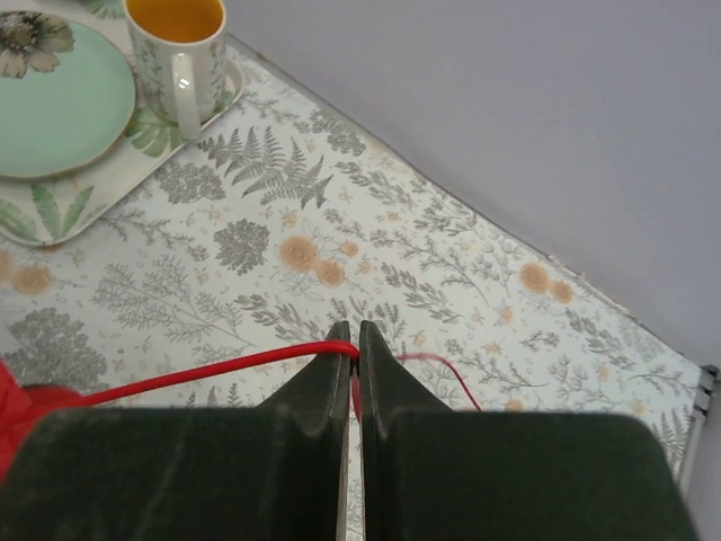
What's the camera depth reading for the point at x=533, y=237? Tell me briefly.
Answer:
The point at x=533, y=237 sits 0.565 metres from the camera.
From the camera's point of view, which is nearer: the point at x=504, y=301 or the point at x=219, y=51? Use a full sentence.
Answer:
Of the two, the point at x=504, y=301 and the point at x=219, y=51, the one nearest the camera is the point at x=219, y=51.
Tell me the distance between the point at x=685, y=276 and the point at x=504, y=301. Use a full sentence.
Answer:
The distance from the point at x=685, y=276 to the point at x=504, y=301 is 0.198 metres.
Say whether the point at x=237, y=277 is located less than 0.3 metres from the camera that shot this. Answer yes or no.
Answer:
No
Check whether the distance from the camera to the point at x=86, y=115 exceeds 0.2 metres. Answer yes or no.
Answer:
Yes
